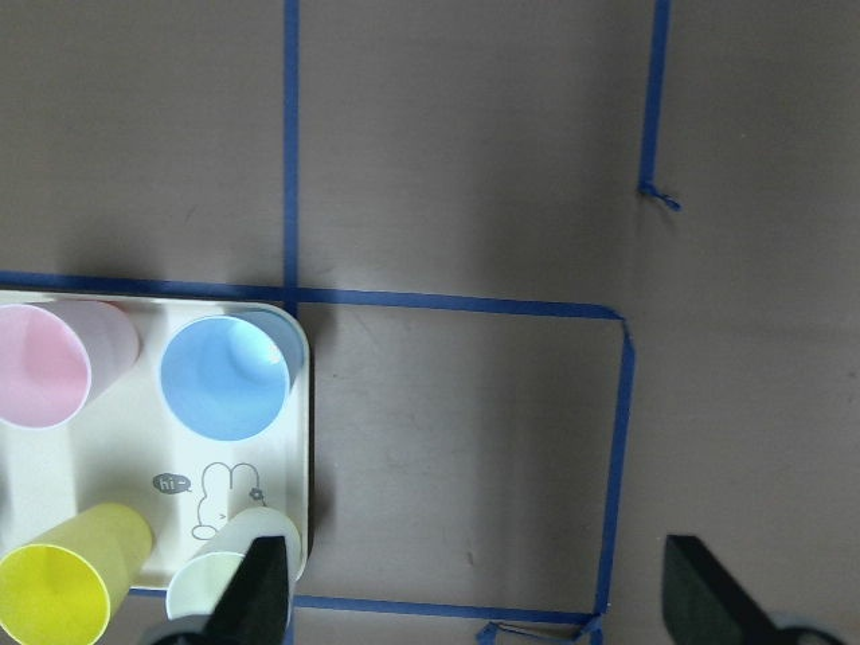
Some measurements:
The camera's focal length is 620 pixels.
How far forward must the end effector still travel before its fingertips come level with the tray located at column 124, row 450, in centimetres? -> 29.0 cm
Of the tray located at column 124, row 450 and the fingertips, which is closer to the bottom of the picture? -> the fingertips
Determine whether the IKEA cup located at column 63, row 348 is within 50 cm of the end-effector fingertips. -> yes
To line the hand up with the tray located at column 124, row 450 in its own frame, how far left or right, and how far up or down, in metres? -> left by 0.242 m; down by 0.068 m
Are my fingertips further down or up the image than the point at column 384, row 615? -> up
